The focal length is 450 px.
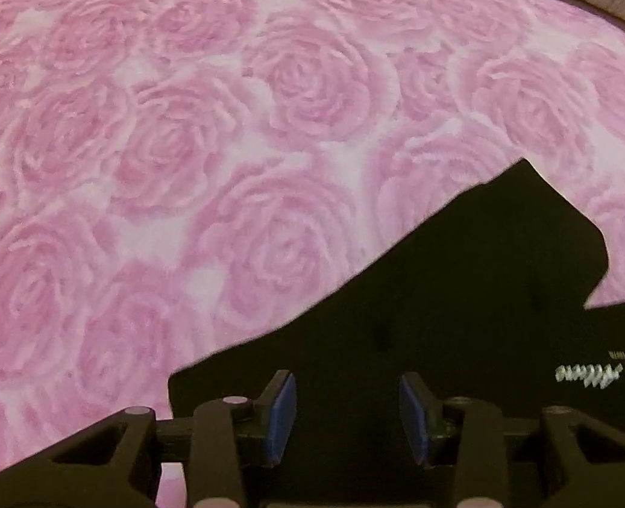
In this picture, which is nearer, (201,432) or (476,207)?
(201,432)

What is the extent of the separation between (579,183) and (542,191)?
1.63 inches

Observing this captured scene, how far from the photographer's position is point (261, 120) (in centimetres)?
31.2

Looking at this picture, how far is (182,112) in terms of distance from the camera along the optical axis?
0.315m

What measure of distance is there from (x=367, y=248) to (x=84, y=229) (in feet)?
0.644

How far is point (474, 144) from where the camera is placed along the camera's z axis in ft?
1.009

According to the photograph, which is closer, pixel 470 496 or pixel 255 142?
pixel 470 496

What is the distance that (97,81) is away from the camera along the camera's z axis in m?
0.328

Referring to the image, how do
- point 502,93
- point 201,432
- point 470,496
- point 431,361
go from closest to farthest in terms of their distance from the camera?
1. point 470,496
2. point 201,432
3. point 431,361
4. point 502,93

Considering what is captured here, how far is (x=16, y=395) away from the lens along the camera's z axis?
248 mm

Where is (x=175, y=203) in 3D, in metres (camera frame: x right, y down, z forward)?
(-0.092, -0.035, 0.293)

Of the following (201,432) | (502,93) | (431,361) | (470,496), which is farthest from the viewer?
(502,93)

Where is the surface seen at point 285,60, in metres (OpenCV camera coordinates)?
(-0.023, -0.151, 0.329)

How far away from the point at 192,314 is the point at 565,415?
226 mm

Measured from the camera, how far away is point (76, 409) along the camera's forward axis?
0.246 m

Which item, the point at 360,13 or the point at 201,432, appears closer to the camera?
the point at 201,432

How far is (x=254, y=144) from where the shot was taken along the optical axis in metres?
0.306

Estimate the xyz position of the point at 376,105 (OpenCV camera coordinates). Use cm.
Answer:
(4.5, -11.0, 31.6)

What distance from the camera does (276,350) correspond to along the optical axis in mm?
258

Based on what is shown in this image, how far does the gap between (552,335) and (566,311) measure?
0.022m

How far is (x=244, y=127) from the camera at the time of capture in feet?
1.018

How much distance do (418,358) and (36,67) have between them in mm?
411

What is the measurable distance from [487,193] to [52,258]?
307mm
